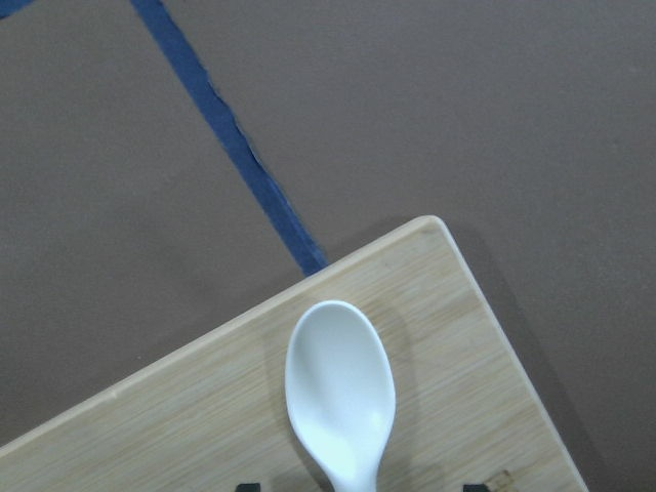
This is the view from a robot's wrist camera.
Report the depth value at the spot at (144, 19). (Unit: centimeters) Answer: 16.6 cm.
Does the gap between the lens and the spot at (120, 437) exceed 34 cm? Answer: No.
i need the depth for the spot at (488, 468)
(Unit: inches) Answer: 6.2 in.
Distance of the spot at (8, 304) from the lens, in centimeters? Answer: 16.3 cm.
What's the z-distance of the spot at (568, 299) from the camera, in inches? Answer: 6.9 in.
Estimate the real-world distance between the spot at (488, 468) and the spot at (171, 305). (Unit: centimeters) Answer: 12.0 cm.
